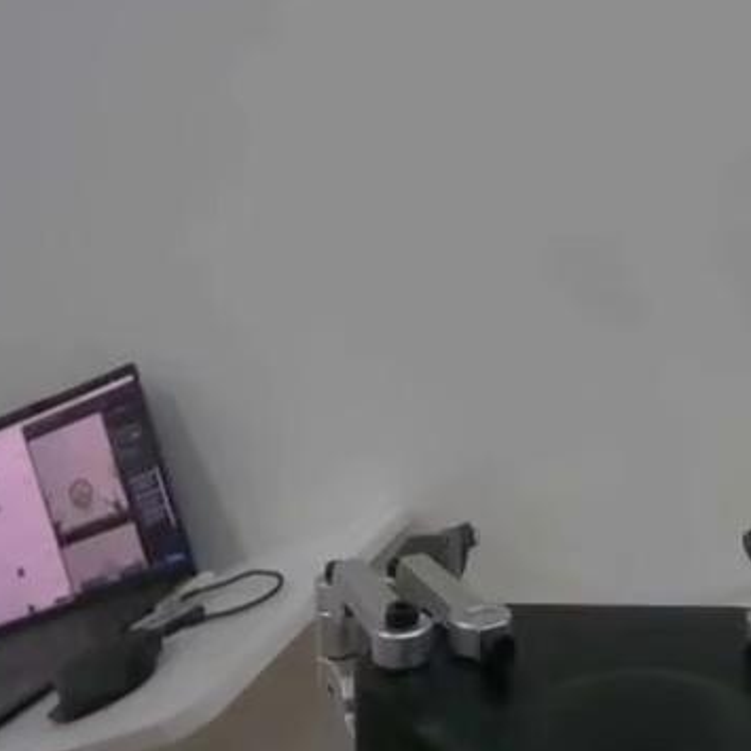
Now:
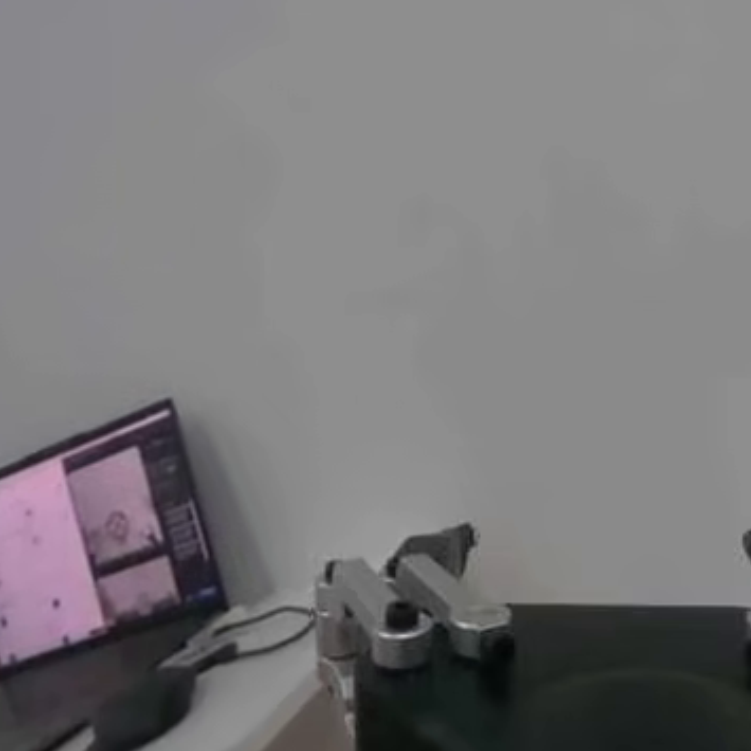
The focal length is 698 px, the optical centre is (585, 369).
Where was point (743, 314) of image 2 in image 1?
[709, 275]
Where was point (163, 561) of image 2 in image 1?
[130, 528]
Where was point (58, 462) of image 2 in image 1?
[17, 430]
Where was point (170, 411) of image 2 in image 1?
[133, 376]
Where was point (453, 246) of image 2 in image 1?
[419, 207]
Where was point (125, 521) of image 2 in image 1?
[89, 489]
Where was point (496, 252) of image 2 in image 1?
[462, 214]
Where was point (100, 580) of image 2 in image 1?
[65, 548]
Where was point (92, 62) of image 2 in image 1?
[38, 14]
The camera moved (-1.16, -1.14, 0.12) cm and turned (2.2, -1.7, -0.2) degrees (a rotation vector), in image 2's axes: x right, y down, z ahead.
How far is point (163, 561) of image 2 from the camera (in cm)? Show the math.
In image 1: (130, 528)
Lens distortion: small
Without the rotation = (130, 528) rotated by (-2.2, 1.7, 0.2) degrees = (154, 552)
Parallax in x = 154 - 163 = -9 px, too small to triangulate
Estimated depth: about 80.8 cm
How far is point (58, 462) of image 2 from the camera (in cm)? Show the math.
In image 1: (17, 430)
Lens distortion: too large to triangulate
Estimated depth: about 84.9 cm
